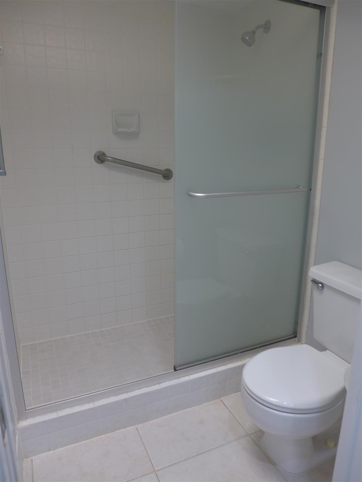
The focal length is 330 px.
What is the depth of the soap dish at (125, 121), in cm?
205.4
